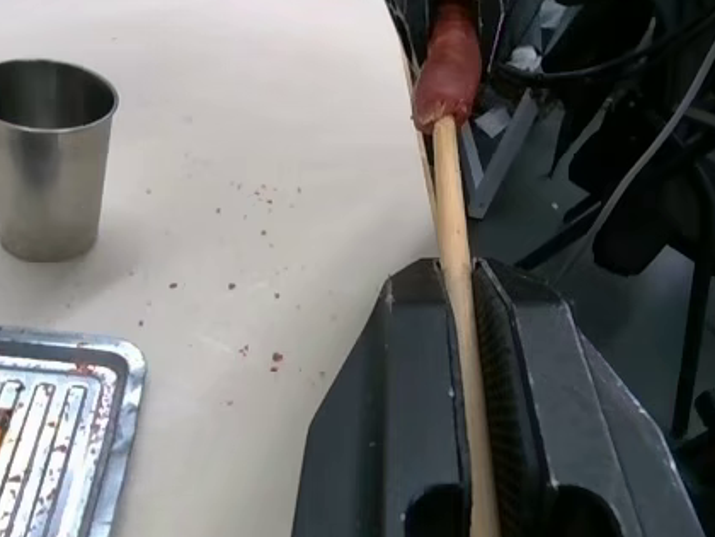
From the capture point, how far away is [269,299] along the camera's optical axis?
1.217ft

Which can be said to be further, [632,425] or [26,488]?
[26,488]

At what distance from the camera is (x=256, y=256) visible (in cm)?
39.1

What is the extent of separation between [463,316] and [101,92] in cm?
29.5

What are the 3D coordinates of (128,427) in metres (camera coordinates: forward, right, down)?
(0.289, -0.095, 0.066)

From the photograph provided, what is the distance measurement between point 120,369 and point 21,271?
0.08 metres

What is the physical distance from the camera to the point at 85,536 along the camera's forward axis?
0.26 meters

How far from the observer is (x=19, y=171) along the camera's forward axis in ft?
1.03

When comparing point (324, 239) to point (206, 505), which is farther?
point (324, 239)

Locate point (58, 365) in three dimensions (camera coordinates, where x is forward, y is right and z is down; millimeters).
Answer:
(305, -130, 42)

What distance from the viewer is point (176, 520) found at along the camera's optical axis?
0.888ft

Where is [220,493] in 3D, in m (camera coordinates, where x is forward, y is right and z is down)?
(0.284, -0.056, 0.092)

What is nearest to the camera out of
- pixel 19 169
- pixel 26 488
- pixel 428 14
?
pixel 428 14

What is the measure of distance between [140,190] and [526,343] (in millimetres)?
374

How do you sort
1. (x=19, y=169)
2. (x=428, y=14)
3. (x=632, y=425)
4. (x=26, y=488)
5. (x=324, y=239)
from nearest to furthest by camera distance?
(x=632, y=425), (x=428, y=14), (x=26, y=488), (x=19, y=169), (x=324, y=239)

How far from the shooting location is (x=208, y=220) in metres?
0.40

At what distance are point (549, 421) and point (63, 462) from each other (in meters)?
0.26

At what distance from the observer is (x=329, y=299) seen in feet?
1.25

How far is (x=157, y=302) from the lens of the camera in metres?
0.35

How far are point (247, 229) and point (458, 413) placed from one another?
351mm

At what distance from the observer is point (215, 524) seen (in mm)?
274

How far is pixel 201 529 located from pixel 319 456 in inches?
8.96

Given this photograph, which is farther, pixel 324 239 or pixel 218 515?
pixel 324 239
